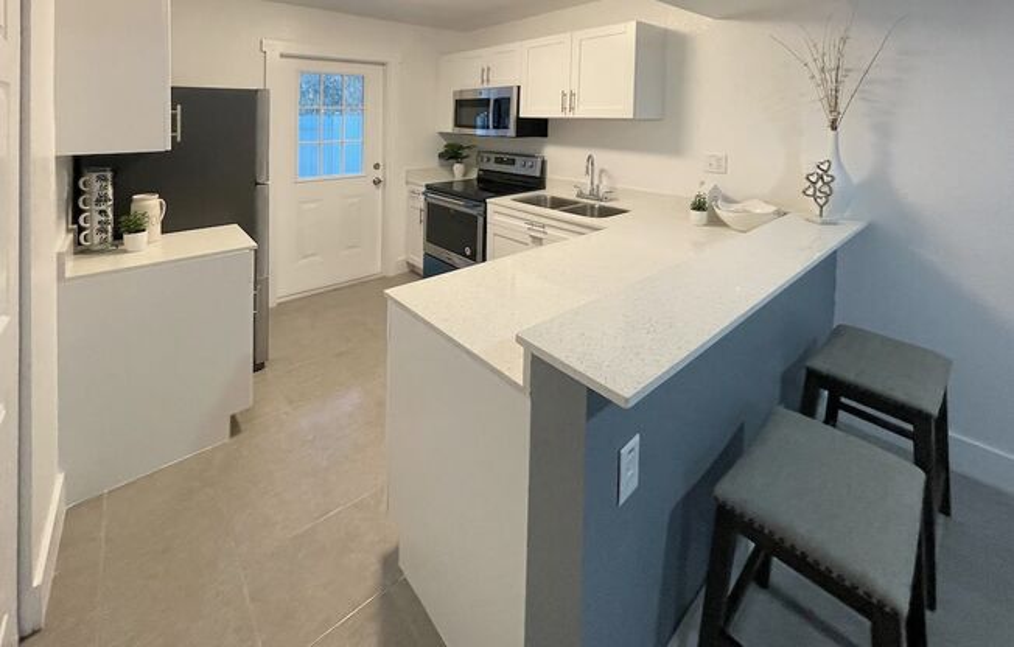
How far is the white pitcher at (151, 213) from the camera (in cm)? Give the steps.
Edge pixels: (148, 192), (148, 243)
Real span ~ 22.3 cm
Span in the image = 243 - 192 = 51 px
Focal length ~ 570 px
Depth = focal length * real span / span in the image = 570 * 22.3 / 51 = 249.2 cm
